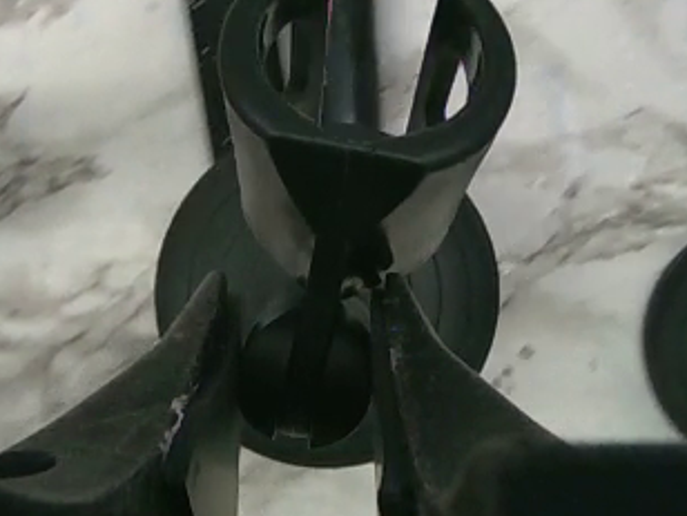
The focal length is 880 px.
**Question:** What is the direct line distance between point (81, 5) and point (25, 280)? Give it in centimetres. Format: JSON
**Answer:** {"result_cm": 13.3}

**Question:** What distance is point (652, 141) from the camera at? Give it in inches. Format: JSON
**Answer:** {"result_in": 14.8}

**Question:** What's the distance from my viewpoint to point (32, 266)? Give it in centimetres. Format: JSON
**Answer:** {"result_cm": 41.2}

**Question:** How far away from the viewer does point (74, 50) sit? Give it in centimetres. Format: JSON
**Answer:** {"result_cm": 41.2}

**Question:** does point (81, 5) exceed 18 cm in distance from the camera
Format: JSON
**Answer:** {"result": true}

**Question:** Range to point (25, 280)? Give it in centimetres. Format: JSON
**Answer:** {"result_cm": 41.2}

